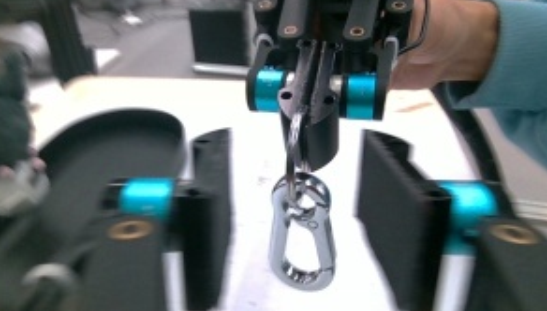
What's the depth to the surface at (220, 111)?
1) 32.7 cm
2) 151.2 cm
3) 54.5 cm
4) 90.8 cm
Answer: 3
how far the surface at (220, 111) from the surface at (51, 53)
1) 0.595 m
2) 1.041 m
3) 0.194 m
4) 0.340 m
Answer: 2
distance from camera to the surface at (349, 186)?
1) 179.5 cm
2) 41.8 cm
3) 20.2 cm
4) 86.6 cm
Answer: 2
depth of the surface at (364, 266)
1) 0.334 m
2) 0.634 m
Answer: 1
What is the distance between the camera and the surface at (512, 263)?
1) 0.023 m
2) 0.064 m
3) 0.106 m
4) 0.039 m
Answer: 2
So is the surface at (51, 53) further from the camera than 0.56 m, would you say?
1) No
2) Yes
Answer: 2
